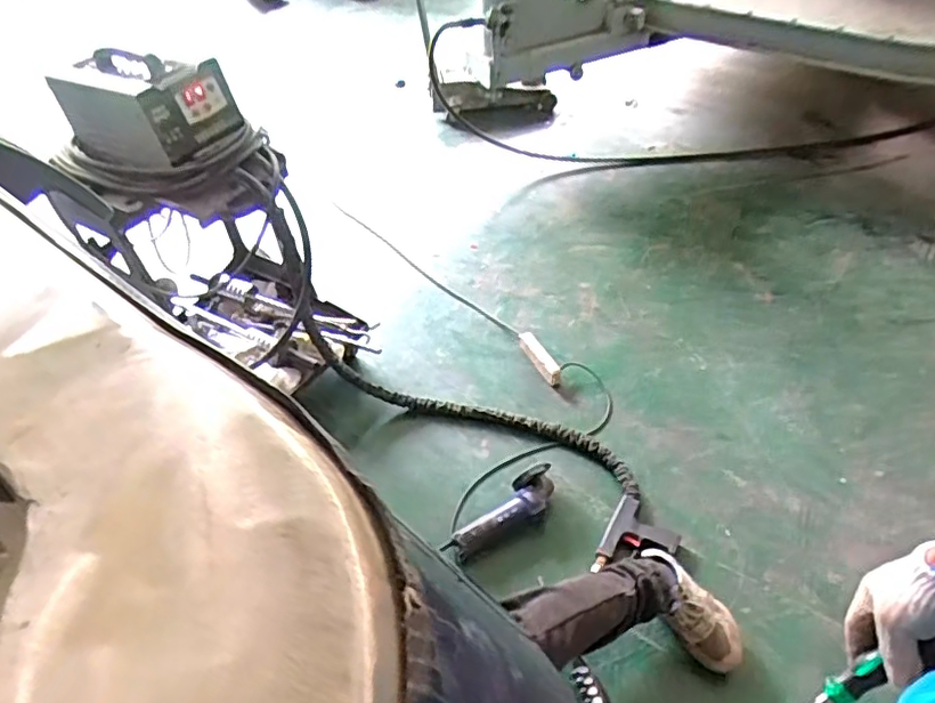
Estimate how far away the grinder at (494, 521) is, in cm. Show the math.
Opposite edges: (456, 562), (551, 478)
True span ≈ 29.1 cm
Apparent span = √((551 − 456)² + (562 − 478)²) = 127 px
Focal length ≈ 670 px
Depth = focal length × true span ÷ apparent span = 670 × 29.1 ÷ 127 = 153.5 cm
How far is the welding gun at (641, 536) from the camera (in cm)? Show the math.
Opposite edges: (600, 540), (681, 540)
True span ≈ 18.1 cm
Apparent span = 681 − 600 = 81 px
Depth = focal length × true span ÷ apparent span = 670 × 18.1 ÷ 81 = 149.7 cm
